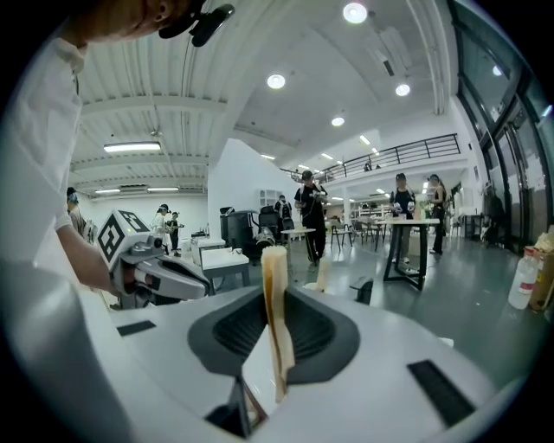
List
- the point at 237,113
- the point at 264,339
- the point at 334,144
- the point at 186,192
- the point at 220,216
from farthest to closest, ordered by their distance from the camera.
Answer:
1. the point at 334,144
2. the point at 186,192
3. the point at 220,216
4. the point at 237,113
5. the point at 264,339

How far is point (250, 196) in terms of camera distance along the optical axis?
3.857 metres

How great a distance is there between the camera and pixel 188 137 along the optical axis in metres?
2.035

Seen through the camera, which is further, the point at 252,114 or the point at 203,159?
the point at 252,114

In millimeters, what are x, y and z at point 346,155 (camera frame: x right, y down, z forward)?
(4307, -4337, 7370)

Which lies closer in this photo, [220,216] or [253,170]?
[220,216]

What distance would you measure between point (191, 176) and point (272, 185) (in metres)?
2.965

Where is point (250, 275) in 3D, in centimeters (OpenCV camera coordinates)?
(-45.8, 83.3, 193.4)

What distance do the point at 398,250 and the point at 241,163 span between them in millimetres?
4178

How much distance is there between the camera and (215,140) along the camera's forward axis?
2.089 metres

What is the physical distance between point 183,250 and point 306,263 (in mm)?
3838

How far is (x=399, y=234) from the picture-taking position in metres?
1.366

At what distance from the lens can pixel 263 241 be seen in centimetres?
235.0

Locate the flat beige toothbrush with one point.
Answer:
[275,304]

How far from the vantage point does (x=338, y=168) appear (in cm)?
639.3

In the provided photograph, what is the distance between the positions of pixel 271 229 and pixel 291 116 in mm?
5644

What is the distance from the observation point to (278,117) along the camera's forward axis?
5.128 metres

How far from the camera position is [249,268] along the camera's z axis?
221.4 centimetres
